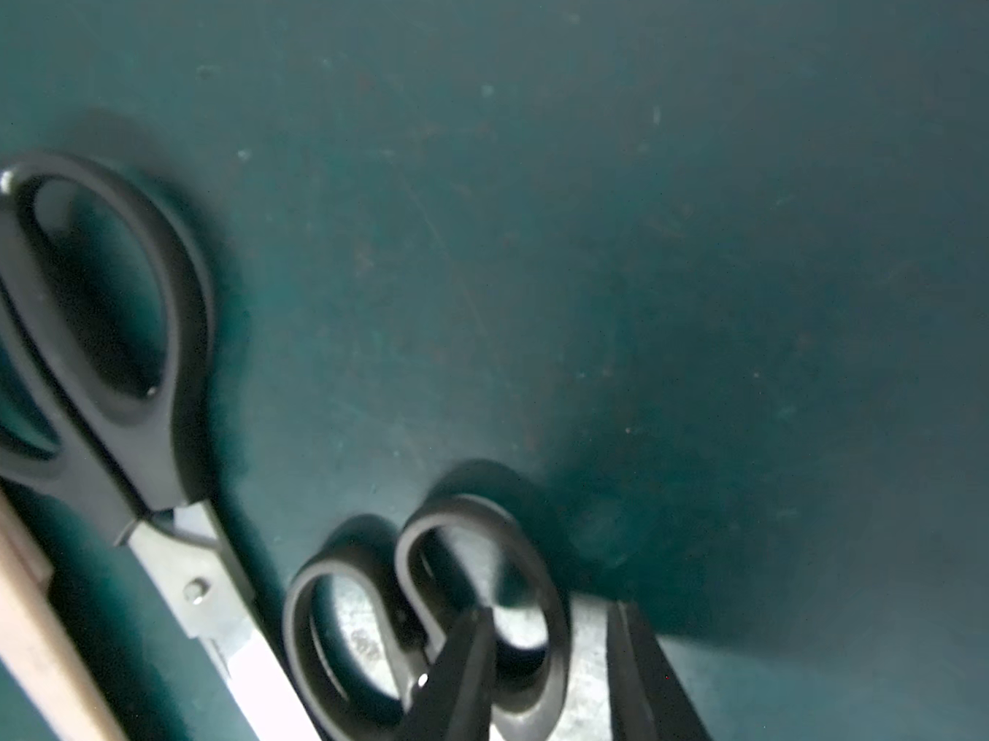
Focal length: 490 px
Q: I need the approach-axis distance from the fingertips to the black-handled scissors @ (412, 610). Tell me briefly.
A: The approach-axis offset between the TCP and the black-handled scissors @ (412, 610) is 0.008m.
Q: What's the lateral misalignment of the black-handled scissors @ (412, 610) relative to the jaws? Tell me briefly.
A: The arm's lateral step to align the jaws with the black-handled scissors @ (412, 610) is 0.025m left.
